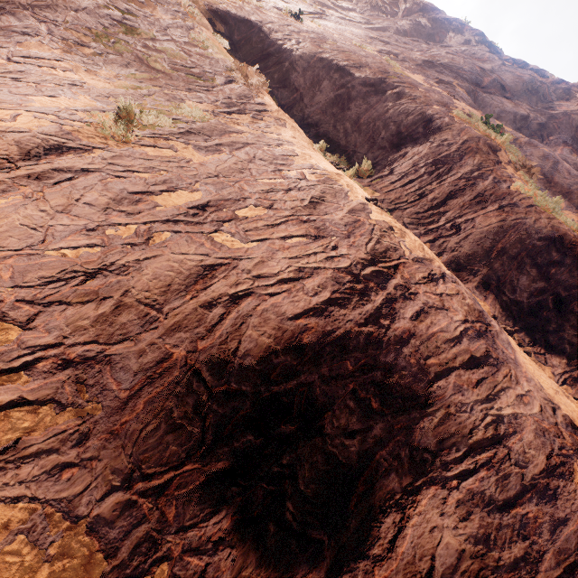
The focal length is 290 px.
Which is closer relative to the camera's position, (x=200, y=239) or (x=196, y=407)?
(x=196, y=407)

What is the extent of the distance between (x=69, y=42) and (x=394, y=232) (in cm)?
825

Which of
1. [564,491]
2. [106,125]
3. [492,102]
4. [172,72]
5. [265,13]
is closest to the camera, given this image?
[564,491]

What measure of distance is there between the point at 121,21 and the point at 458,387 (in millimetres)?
11322

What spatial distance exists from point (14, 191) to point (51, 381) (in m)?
2.63

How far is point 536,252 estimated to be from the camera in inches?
289

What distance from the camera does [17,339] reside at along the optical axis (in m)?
2.85

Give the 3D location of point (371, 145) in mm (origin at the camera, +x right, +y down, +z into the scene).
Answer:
(3009, -5212, 10523)

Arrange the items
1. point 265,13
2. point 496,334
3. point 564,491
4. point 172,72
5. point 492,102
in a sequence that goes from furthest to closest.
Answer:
1. point 492,102
2. point 265,13
3. point 172,72
4. point 496,334
5. point 564,491

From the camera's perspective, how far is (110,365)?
3.00 metres

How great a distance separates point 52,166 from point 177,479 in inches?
176

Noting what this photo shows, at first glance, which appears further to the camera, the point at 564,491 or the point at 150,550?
the point at 564,491

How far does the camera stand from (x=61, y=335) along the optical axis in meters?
3.00

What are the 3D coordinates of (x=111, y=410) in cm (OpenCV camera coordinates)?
(-174, 119, 284)

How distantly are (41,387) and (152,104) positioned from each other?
20.3 feet

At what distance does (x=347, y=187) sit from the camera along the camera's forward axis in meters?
6.04

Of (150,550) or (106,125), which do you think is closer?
(150,550)

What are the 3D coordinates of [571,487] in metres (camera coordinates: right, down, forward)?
(3.05, 2.14, 3.13)

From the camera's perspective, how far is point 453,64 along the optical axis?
750 inches

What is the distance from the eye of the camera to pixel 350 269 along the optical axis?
4246 mm

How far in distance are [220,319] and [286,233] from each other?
1820 mm

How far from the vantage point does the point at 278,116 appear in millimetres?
8281

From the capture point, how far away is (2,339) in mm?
2807
